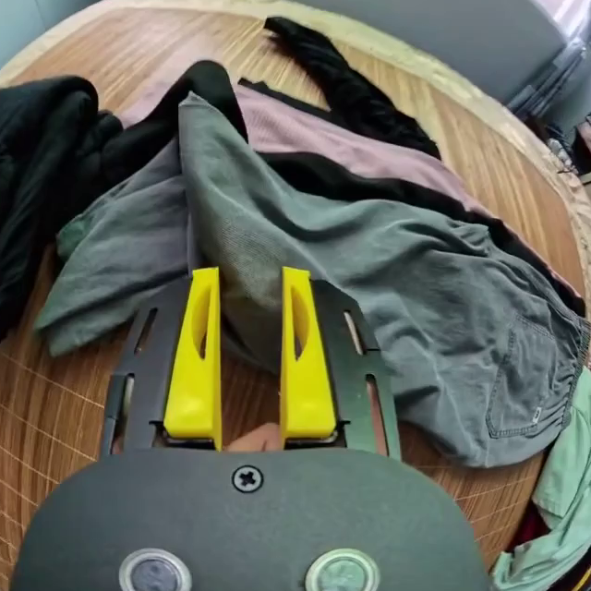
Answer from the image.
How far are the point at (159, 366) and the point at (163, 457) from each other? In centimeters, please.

3 cm.

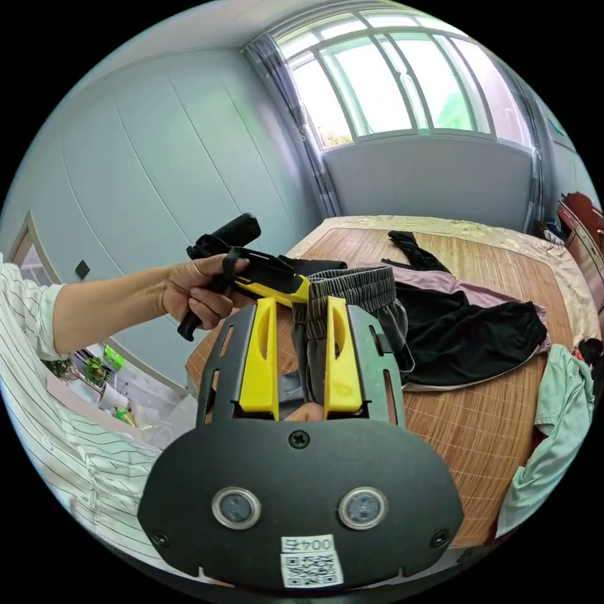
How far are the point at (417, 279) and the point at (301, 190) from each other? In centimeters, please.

224 cm.

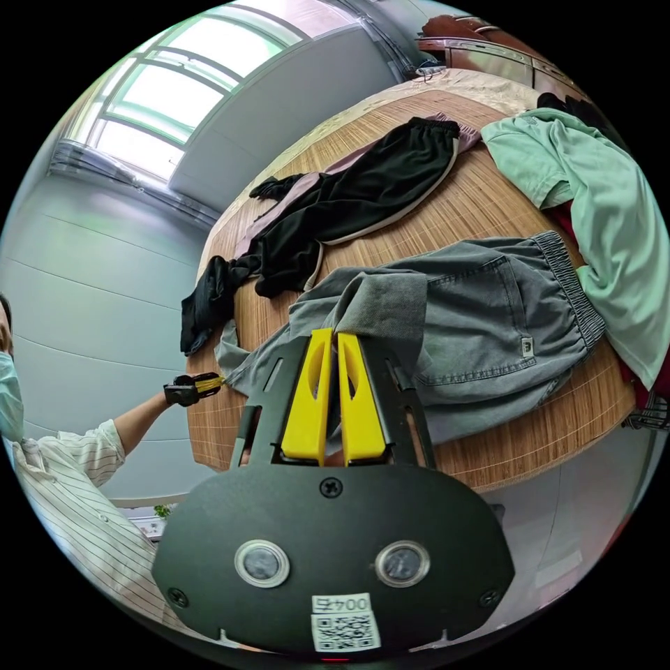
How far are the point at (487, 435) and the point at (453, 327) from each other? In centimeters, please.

19 cm.

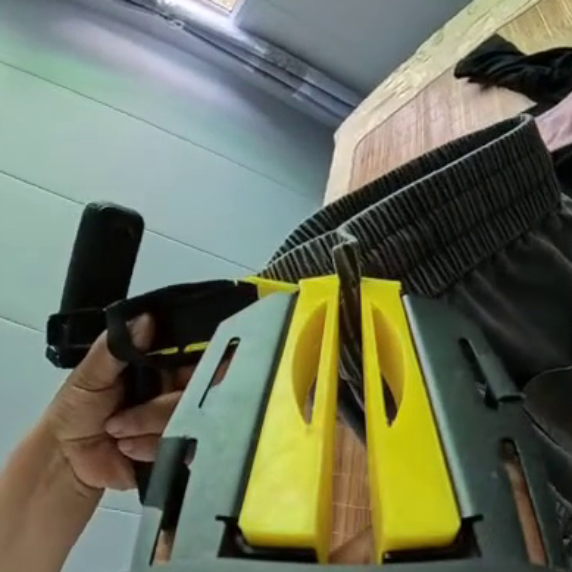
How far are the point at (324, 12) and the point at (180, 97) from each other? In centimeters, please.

100 cm.

